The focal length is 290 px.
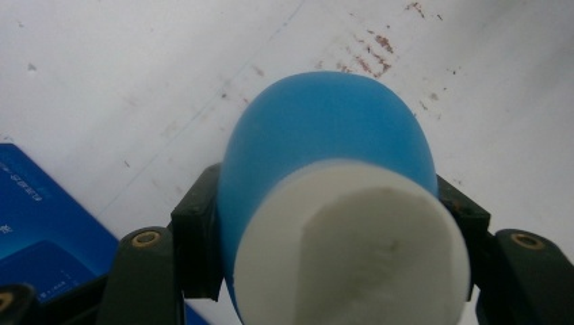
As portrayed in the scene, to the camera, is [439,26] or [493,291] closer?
[493,291]

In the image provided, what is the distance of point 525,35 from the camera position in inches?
8.42

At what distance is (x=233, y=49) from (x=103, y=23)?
10.0 cm

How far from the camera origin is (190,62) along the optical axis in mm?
220

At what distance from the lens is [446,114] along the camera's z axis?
222 mm

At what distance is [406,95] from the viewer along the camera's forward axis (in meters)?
0.22

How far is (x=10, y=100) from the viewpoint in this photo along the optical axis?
228 mm

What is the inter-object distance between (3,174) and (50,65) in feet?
0.28

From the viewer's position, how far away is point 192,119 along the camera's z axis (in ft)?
0.74

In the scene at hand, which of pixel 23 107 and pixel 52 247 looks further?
pixel 23 107

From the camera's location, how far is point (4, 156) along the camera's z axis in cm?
21.4

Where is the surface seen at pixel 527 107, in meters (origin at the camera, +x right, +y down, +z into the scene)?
(0.182, -0.042, 0.220)

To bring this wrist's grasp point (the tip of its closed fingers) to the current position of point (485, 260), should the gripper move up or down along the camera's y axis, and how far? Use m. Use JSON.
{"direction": "down", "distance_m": 0.017}

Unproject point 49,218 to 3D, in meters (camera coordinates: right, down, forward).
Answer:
(-0.164, 0.038, 0.200)

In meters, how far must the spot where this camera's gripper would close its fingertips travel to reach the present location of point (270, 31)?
0.15

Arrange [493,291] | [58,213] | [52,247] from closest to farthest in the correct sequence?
1. [493,291]
2. [52,247]
3. [58,213]

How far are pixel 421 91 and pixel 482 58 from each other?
0.165 feet

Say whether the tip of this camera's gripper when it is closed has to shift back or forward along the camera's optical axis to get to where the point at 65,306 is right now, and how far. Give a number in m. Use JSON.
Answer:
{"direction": "back", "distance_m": 0.053}

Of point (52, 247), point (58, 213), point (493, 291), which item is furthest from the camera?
point (58, 213)

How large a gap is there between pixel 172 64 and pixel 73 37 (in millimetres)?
78

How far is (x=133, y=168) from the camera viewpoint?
23.1 cm

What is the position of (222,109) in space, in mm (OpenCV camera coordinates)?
(-49, -41, 224)

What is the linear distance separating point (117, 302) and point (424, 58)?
0.772 ft

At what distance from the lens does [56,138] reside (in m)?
0.23

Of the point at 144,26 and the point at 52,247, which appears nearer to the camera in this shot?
the point at 52,247

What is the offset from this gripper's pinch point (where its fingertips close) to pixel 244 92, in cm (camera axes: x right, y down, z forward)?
(-4.2, -6.0, 10.8)
